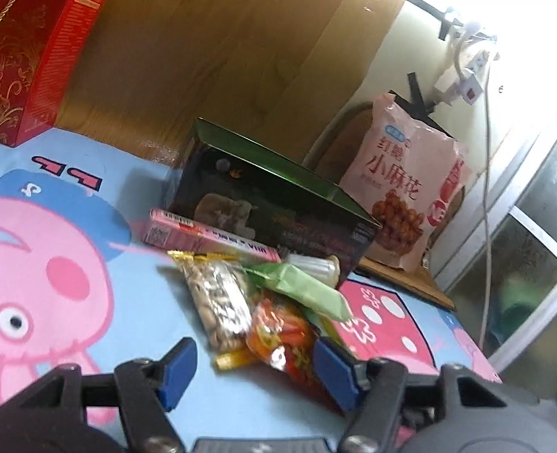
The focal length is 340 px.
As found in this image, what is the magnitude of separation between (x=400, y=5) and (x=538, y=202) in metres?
0.499

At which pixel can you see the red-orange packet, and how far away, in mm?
(282, 340), 206 mm

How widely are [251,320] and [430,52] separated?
1.751 feet

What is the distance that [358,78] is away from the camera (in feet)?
1.474

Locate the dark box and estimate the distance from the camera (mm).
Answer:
(275, 208), 294 mm

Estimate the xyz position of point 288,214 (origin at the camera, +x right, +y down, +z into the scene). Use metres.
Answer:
(0.009, -0.011, 0.300)

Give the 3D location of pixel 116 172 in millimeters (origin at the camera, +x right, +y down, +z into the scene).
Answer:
(-169, -61, 324)

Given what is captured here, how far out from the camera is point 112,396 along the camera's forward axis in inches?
3.16

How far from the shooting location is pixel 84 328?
15.3cm

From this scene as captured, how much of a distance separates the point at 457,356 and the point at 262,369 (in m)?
0.342

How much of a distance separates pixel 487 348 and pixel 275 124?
0.602 meters

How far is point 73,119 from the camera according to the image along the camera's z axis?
1.210 feet

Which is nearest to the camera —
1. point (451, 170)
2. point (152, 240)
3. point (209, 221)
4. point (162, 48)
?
point (152, 240)

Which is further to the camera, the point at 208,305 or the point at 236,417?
the point at 208,305

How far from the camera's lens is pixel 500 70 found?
534 millimetres

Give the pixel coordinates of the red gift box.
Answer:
(3, 50)

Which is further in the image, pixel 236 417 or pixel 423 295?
pixel 423 295

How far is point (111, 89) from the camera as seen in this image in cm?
37.7

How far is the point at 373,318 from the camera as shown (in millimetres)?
351

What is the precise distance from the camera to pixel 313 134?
0.507 meters
